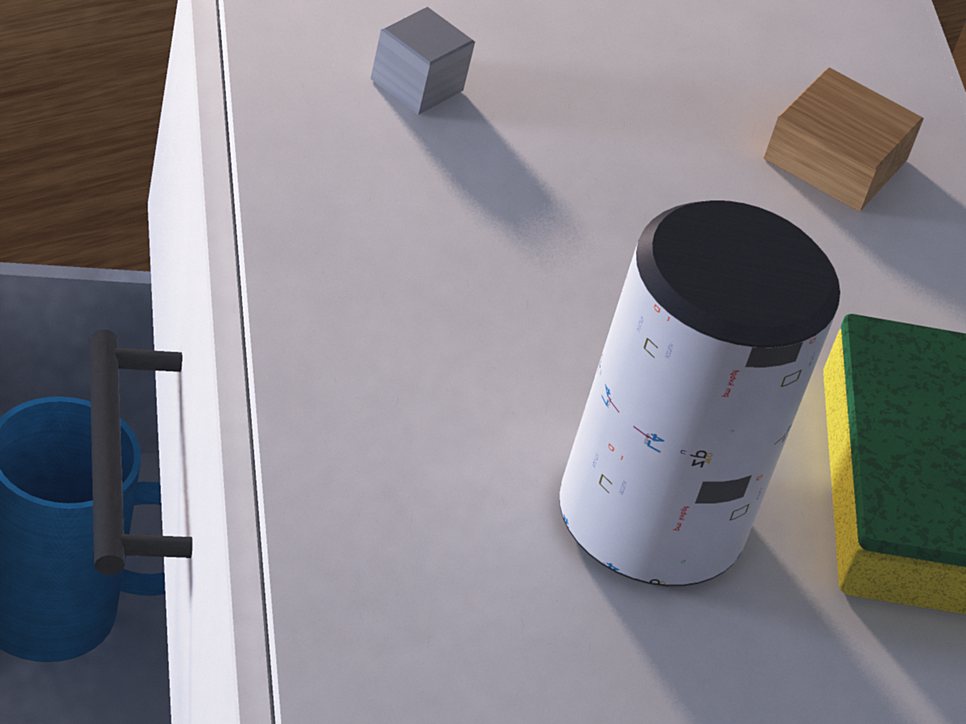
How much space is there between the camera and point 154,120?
175.1cm

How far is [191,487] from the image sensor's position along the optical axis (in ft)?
3.34

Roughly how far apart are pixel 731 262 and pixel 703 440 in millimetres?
57

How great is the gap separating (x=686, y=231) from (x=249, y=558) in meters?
0.18

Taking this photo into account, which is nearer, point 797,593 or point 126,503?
point 797,593

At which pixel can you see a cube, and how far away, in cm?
[422,59], 106.3 cm

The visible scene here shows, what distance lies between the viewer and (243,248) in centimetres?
100.6

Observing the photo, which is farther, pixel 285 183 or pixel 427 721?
pixel 285 183

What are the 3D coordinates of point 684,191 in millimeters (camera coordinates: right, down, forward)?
(79, -67, 1079)

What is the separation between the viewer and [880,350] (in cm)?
98.8

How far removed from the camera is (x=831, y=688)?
909mm

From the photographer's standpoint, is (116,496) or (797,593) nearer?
(797,593)

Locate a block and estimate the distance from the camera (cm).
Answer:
[843, 138], 108.4 cm

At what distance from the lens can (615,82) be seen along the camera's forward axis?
112.0 cm

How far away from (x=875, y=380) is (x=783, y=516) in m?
0.06

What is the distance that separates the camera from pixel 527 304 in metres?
1.01

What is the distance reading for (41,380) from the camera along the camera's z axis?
129.8 centimetres

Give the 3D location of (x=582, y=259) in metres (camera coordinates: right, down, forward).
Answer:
(0.037, -0.039, 1.038)

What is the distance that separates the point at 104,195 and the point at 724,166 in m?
0.76
